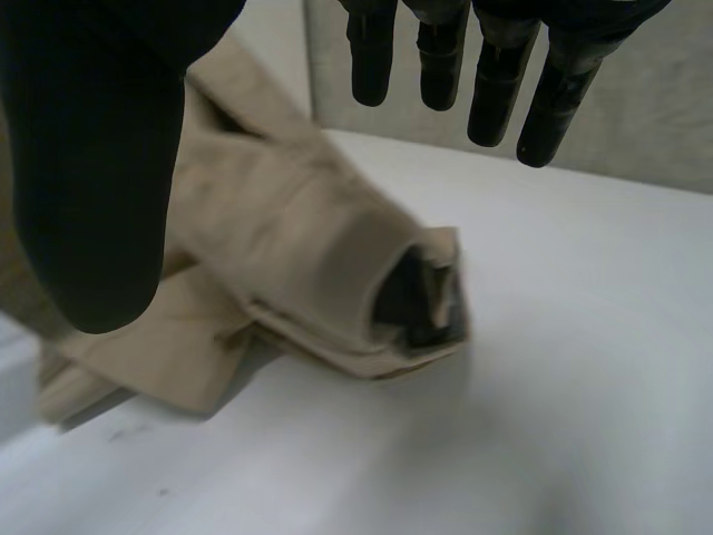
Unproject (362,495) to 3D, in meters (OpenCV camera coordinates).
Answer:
(0.006, 0.133, 0.251)

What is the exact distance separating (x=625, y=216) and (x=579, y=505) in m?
0.391

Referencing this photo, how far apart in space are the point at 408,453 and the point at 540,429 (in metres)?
0.085

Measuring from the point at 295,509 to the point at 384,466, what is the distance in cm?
5.7

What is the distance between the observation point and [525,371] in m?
0.312

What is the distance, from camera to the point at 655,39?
54.9 cm

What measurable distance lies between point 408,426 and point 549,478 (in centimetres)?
8.6

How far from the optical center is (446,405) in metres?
0.295

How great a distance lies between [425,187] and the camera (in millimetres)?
649

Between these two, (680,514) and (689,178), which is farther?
(689,178)

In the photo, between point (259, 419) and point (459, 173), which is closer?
point (259, 419)

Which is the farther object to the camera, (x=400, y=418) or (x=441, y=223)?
(x=441, y=223)

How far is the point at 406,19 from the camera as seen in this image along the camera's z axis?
762 mm

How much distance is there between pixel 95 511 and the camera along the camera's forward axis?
260 millimetres

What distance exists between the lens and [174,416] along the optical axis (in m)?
0.311

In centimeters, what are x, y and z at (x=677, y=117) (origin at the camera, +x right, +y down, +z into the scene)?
(42.3, -19.0, 56.5)

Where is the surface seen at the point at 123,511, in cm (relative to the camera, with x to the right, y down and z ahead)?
(-13.6, 14.7, 25.8)

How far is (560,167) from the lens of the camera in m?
0.685

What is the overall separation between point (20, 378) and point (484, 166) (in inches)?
25.51

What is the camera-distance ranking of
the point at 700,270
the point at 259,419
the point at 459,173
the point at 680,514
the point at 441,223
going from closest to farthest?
the point at 680,514, the point at 259,419, the point at 700,270, the point at 441,223, the point at 459,173

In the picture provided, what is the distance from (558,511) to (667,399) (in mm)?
116

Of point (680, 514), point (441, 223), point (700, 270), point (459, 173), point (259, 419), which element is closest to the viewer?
point (680, 514)

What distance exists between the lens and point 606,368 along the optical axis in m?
0.308
